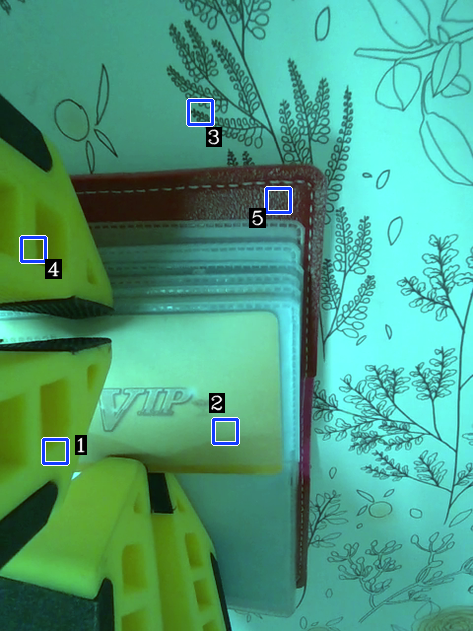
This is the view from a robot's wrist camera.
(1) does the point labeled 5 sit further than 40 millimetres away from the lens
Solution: yes
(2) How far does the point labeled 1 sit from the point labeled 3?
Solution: 75 millimetres
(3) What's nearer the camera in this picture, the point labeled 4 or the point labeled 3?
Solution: the point labeled 4
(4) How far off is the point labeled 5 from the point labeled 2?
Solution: 63 millimetres
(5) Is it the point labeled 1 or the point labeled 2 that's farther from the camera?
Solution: the point labeled 2
